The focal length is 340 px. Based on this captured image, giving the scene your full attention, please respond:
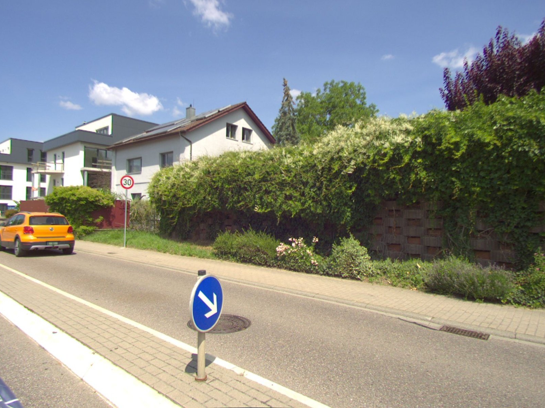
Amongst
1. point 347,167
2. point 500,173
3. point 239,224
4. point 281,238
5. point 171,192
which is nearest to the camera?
point 500,173

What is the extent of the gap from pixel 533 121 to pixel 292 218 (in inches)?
229

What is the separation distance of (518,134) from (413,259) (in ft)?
10.4

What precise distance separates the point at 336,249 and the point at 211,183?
5.07 m

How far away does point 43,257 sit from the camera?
422 inches

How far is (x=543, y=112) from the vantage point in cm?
607

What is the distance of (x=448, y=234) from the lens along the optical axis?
7747 mm

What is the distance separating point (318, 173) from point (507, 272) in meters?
4.47

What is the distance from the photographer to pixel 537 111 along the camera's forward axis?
6.19 metres

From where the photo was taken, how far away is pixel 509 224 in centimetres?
702

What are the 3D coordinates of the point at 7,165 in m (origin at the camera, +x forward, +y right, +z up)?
(58.98, -48.00, 6.83)

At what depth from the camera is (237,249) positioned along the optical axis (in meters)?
9.98

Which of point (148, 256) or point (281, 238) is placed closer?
point (281, 238)

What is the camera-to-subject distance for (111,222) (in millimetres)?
18108

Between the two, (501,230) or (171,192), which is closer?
(501,230)

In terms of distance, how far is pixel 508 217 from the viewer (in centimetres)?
701

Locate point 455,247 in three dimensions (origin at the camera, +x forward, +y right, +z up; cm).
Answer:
(750, 390, -89)

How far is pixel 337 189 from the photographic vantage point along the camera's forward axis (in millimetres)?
8543

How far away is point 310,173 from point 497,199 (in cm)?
410

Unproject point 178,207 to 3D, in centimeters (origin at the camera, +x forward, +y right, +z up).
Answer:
(1257, -351, -15)

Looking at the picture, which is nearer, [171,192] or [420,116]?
[420,116]

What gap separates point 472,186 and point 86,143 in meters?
44.1

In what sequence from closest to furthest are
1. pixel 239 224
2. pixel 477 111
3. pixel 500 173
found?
pixel 500 173, pixel 477 111, pixel 239 224
